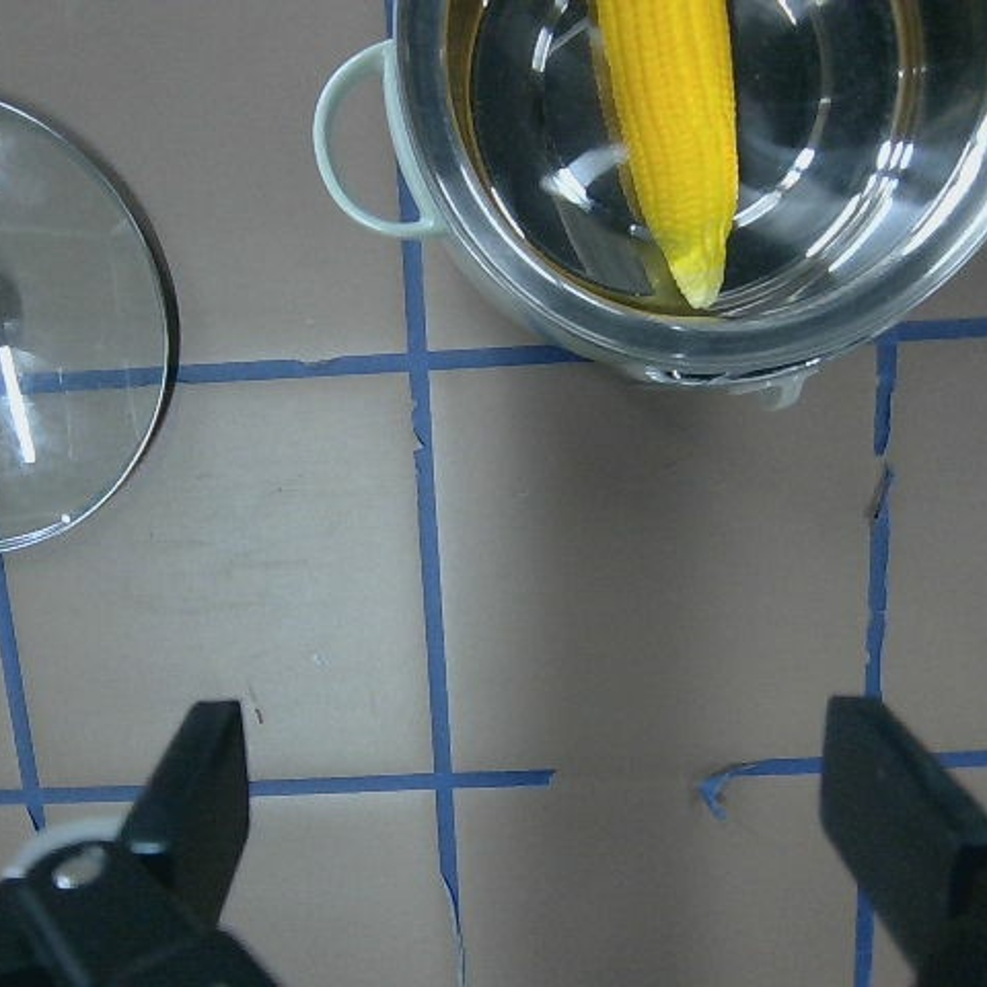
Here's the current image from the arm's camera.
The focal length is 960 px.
The corn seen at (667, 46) is how far from the camera in cm? Just the number. 37.9
In the picture from the camera on the wrist, what's the up/down difference between the corn and the gripper's direction line in cm? Just the number. Use signs: + is up. +16.4
Do you need to move left to be aligned with the pot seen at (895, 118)? Answer yes or no. no
Along the approach direction, how far is the pot past the fingertips in cm? Just the number. 28.9
Sideways distance, fingertips to the corn in cm? Just the number. Count right as positive. +6.3
